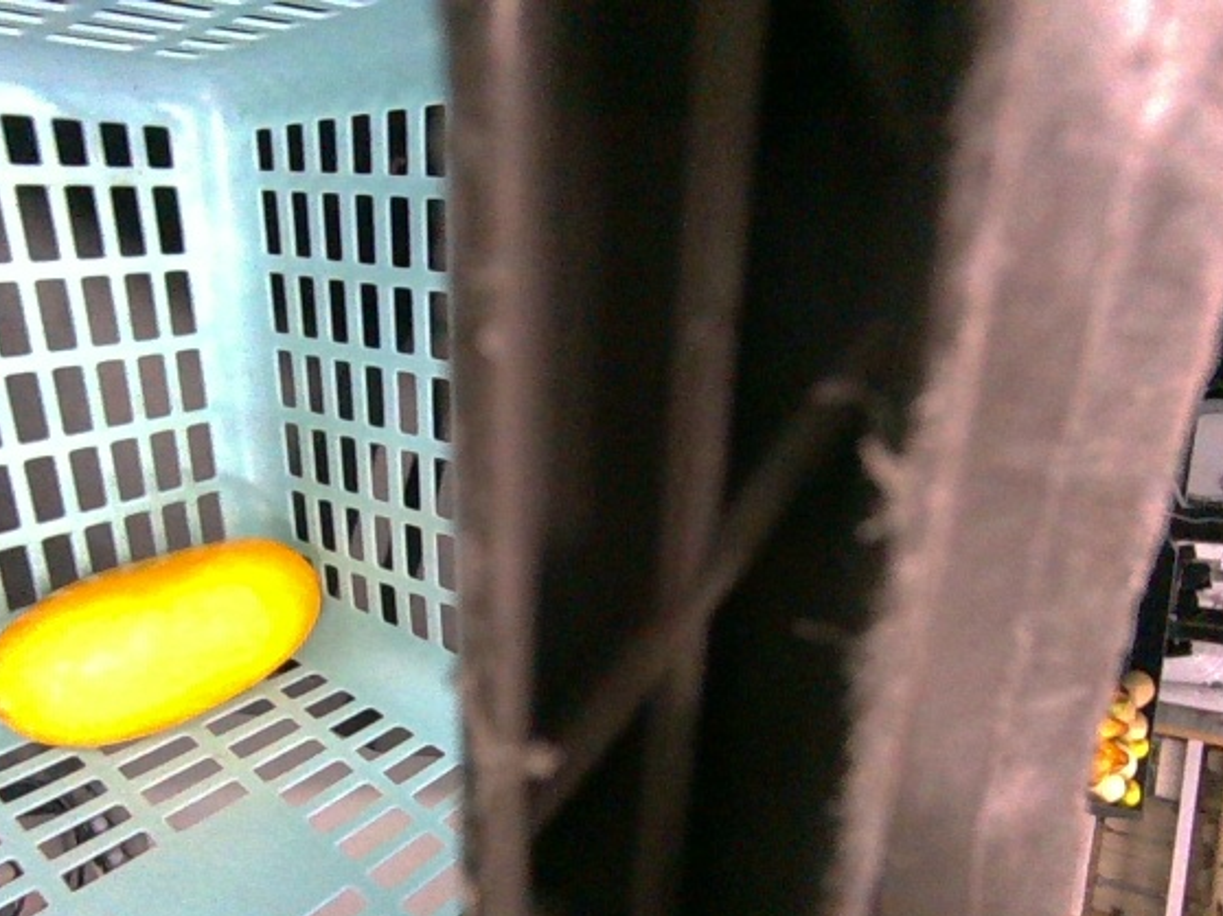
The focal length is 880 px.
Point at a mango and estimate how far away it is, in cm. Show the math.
Position in the image: (150, 640)
Endpoints: (124, 565), (176, 723)
Span in pixels = √((176 − 124)² + (723 − 565)²) = 166 px
Actual span ≈ 5.8 cm
Depth = focal length × actual span ÷ span in pixels = 880 × 5.8 ÷ 166 = 30.7 cm
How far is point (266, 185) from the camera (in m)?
0.307
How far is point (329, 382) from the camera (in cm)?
31.8
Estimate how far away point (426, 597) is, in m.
0.321
